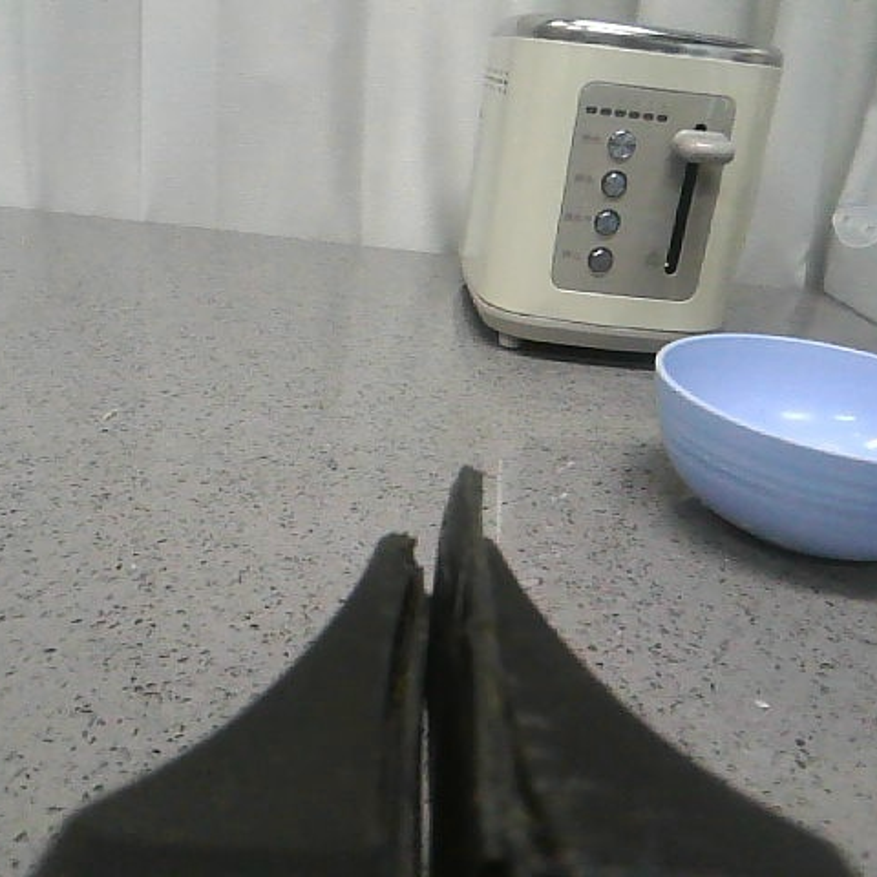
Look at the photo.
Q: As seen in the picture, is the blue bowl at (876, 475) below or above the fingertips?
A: above
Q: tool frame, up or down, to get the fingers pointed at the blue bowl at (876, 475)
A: down
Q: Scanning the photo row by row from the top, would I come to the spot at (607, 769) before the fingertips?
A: no
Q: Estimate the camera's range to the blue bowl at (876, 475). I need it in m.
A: 0.287
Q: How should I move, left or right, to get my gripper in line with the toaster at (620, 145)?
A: right
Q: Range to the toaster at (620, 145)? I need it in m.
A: 0.471
